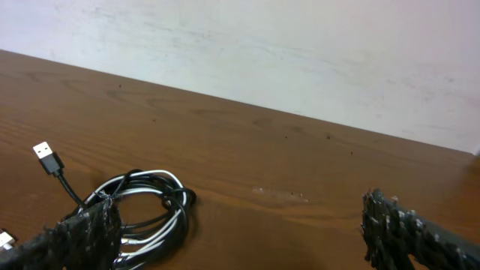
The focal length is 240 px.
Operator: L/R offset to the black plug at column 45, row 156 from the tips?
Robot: Left: 189 millimetres
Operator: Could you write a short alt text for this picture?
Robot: Black and white cables with a USB plug lie on a brown wooden surface beside a pale wall, with dark gripper fingers at the lower edges.
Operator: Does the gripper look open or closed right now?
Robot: The gripper is open, with a wide gap between its two dark fingers.
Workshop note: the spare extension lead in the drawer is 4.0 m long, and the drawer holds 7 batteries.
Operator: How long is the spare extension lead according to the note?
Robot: The note says the spare extension lead is 4.0 m long.
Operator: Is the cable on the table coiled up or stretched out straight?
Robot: It's coiled up in a loose bundle, with an end sticking out.
